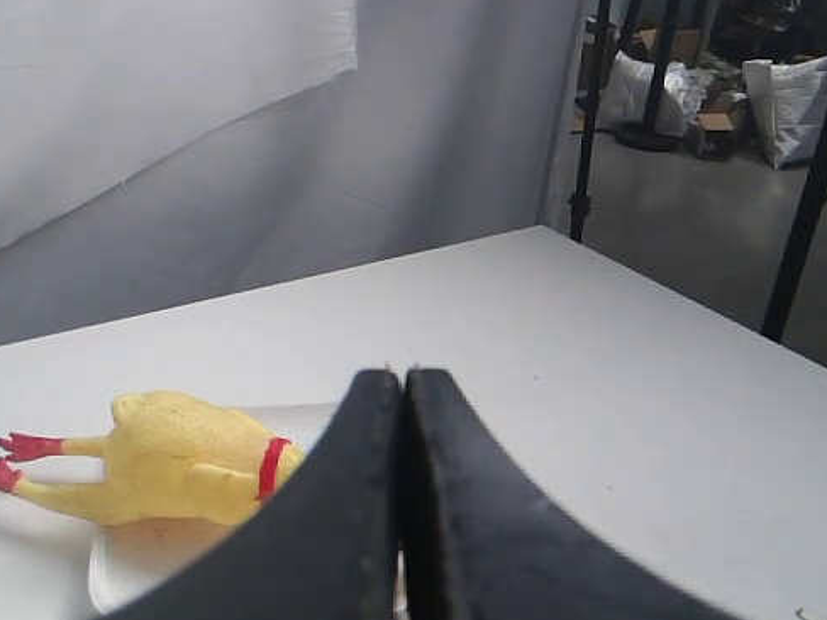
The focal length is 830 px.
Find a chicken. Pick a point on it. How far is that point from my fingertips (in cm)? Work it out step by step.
Where the fingertips would meet: pixel (406, 464), depth ≈ 12.0 cm
Chicken: pixel (182, 456), depth ≈ 55.6 cm
Ahead = object depth − fingertip depth = 55.6 − 12.0 = 43.6 cm
Right of the fingertips ≈ -14.3 cm
Down from the fingertips ≈ 11.0 cm
Total distance = √(ahead² + right² + down²) = √(43.6² + (-14.3)² + 11.0²) = 47.2 cm
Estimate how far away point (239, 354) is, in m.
0.826
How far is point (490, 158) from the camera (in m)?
1.410
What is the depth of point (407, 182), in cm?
132.1
